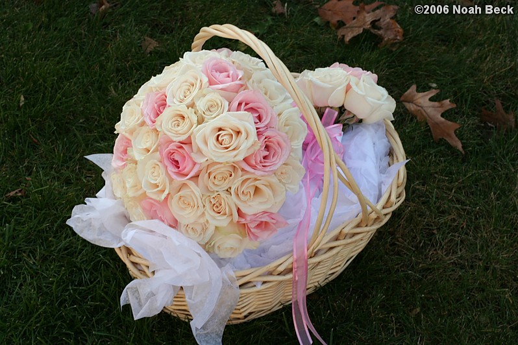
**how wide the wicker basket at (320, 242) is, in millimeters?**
Around 345 mm.

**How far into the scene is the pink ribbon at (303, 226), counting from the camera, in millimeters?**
Around 1095 mm.

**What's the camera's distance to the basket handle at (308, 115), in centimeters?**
Around 103.1 cm.

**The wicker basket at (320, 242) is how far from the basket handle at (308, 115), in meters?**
Around 0.165 m.

